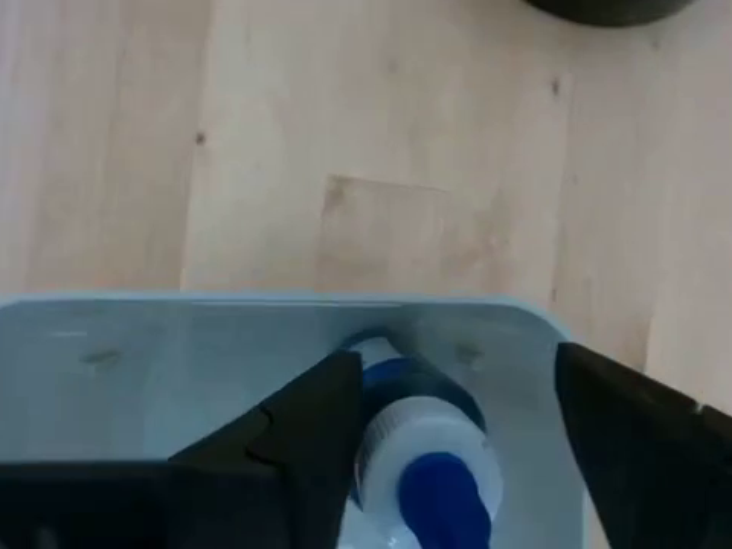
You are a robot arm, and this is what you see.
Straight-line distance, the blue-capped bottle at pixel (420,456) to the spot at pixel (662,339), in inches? Measured in 3D, the distance from the blue-capped bottle at pixel (420,456) to the spot at pixel (662,339) is 6.1 inches.
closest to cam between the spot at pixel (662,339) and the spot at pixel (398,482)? In this photo, of the spot at pixel (662,339) and the spot at pixel (398,482), the one closer to the camera is the spot at pixel (398,482).
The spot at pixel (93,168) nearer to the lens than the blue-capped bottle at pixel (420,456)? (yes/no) No.
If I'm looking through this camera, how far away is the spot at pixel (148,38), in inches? The spot at pixel (148,38) lies at roughly 6.9 inches from the camera.
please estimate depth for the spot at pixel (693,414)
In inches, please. The spot at pixel (693,414) appears at a camera distance of 2.6 inches.
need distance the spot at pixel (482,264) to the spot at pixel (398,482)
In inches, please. The real-world distance between the spot at pixel (482,264) and the spot at pixel (398,482) is approximately 4.5 inches.
